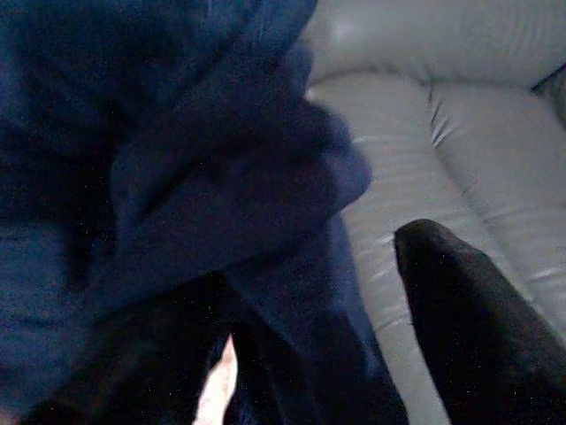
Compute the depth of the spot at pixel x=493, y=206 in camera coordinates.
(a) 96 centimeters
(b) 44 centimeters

b

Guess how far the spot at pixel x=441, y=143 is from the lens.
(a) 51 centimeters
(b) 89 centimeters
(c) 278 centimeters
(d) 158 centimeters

a

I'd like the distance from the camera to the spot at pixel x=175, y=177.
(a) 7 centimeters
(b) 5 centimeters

a

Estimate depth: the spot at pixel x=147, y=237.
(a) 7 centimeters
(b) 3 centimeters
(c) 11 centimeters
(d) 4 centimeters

a

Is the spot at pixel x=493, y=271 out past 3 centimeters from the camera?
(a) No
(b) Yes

b

